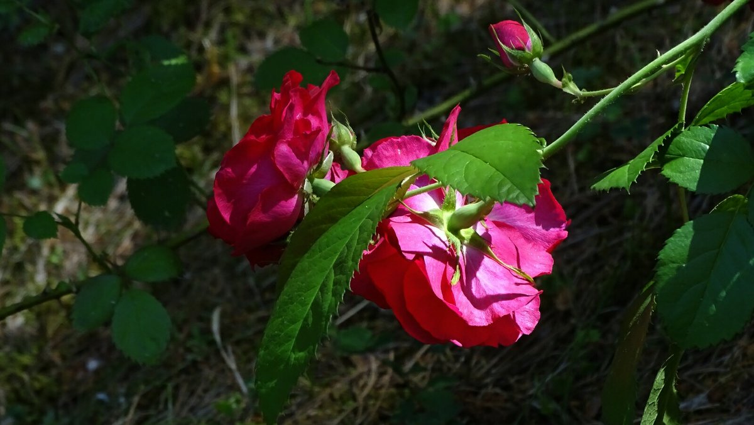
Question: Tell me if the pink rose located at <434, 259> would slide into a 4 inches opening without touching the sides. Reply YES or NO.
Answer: YES.

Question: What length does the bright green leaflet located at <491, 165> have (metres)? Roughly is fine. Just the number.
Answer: 0.04

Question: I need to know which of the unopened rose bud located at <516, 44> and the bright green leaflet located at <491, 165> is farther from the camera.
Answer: unopened rose bud

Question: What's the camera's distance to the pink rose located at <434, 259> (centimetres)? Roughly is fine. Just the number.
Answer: 37

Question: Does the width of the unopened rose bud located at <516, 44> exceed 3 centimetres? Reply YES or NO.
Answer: NO.

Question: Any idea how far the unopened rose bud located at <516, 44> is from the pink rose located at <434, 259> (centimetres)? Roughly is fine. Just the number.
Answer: 10

